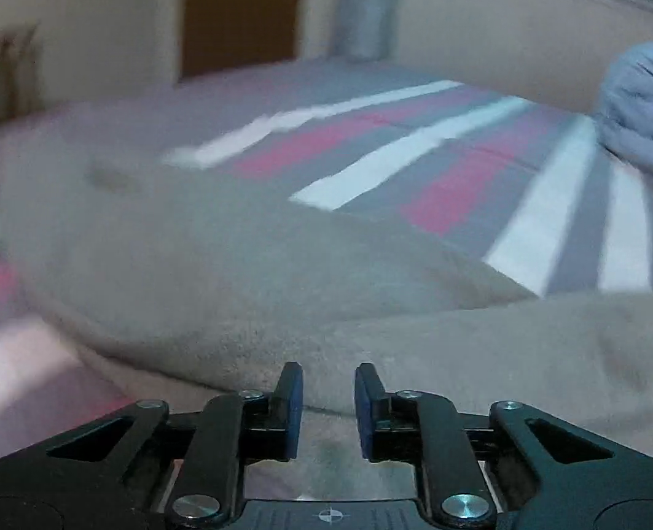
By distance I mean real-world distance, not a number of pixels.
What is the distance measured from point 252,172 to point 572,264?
32.8 centimetres

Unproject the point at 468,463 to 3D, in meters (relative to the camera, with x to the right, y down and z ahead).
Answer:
(0.023, 0.032, 0.067)

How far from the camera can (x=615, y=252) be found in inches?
15.16

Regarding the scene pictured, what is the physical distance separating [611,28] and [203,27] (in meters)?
1.933

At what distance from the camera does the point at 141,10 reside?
206.7cm

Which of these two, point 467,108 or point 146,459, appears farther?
point 467,108

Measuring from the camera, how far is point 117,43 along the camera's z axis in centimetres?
205.8

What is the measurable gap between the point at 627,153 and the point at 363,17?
4.080 ft

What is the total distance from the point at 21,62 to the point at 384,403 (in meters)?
2.378

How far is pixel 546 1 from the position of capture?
132.0 centimetres

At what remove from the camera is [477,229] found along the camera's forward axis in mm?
396

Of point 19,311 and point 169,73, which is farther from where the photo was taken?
point 169,73

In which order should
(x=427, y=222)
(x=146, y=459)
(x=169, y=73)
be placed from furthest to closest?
(x=169, y=73), (x=427, y=222), (x=146, y=459)

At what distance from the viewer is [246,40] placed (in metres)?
2.032

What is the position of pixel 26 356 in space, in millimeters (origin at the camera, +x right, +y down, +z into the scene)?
(-170, 52, 217)

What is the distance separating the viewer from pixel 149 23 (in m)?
2.138

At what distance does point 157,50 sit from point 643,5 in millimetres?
2360

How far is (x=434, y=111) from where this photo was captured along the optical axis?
78.0cm

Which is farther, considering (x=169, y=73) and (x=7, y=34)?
(x=169, y=73)

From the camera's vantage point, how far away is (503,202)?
0.451 meters

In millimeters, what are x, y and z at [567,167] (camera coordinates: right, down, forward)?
(345, -139, 583)

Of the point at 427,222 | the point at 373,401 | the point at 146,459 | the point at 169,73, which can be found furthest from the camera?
the point at 169,73

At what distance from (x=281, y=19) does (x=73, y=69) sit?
3.577 ft
